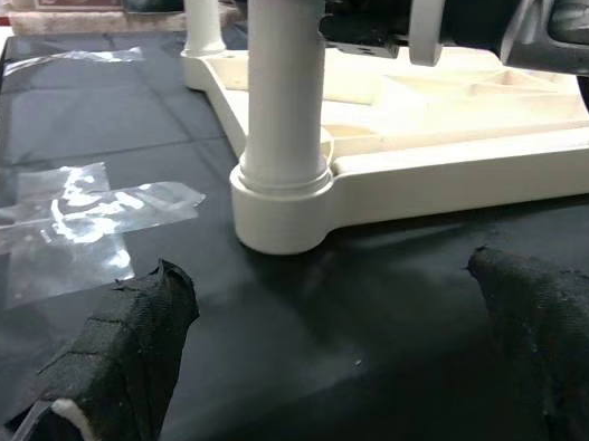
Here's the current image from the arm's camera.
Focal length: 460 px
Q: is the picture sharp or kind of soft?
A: it's a bit soft and grainy, with bright glare on the clear tape.
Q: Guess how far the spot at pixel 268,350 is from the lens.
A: 0.191 m
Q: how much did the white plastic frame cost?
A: i can't tell its price from a photo.
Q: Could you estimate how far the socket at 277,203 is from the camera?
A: 0.228 m
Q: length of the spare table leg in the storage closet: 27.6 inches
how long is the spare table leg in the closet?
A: 27.6 inches
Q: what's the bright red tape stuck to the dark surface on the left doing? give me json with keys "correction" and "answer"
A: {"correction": "the tape on the left is clear, not bright red", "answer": "it's stuck on the dark surface in crossing strips"}
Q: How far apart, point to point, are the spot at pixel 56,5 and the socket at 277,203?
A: 1.074 m
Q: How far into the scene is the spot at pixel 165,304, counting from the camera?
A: 0.087 m
